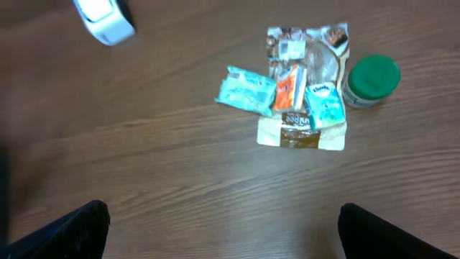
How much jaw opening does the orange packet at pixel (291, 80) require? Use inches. Approx. 1.9 inches
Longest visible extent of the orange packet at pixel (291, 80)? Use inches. Approx. 3.0 inches
